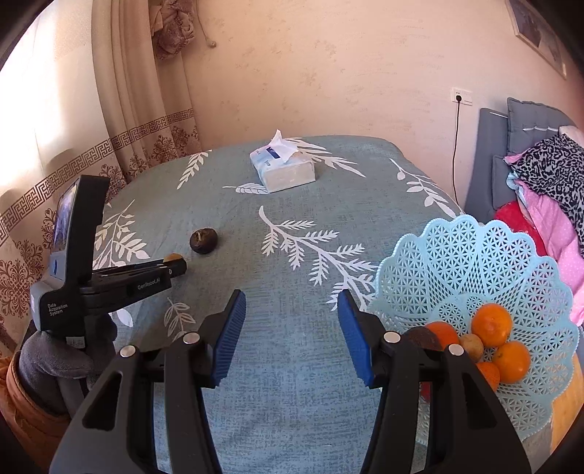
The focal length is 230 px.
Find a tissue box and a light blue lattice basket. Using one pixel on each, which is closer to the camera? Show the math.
Tissue box: at (278, 175), depth ≈ 36.5 cm
Light blue lattice basket: at (461, 265), depth ≈ 17.9 cm
Compare the depths: 17.9 < 36.5
Closer: light blue lattice basket
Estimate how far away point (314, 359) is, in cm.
16.3
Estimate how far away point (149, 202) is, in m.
0.434
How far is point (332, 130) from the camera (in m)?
1.055
